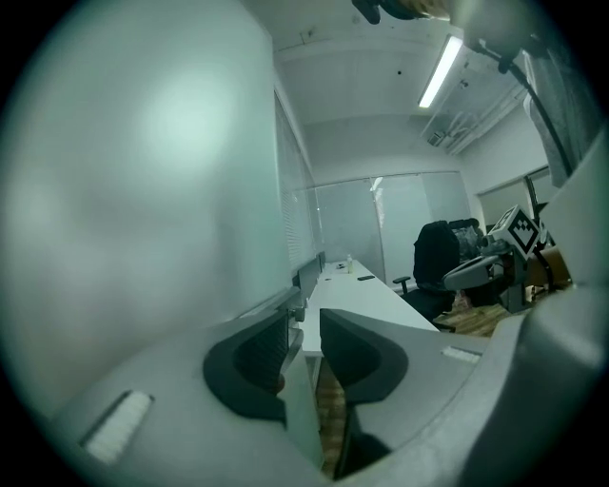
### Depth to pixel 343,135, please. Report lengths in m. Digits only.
2.51

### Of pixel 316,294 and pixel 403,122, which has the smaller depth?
pixel 316,294

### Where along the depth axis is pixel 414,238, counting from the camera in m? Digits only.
2.33

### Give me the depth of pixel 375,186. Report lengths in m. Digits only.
2.49

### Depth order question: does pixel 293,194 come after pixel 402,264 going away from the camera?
no

